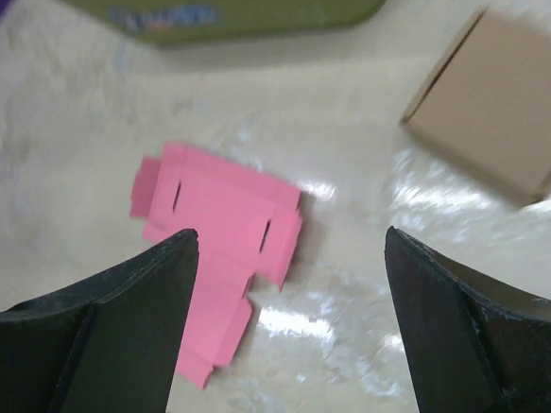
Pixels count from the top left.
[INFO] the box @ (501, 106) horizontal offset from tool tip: 0.148 metres to the right
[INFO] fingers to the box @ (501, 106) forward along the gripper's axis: 0.131 metres
